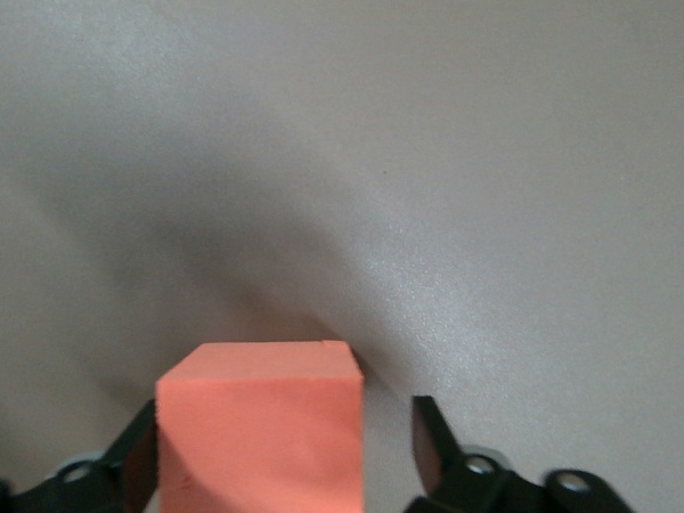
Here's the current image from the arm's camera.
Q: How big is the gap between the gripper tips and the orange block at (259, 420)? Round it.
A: 4 centimeters
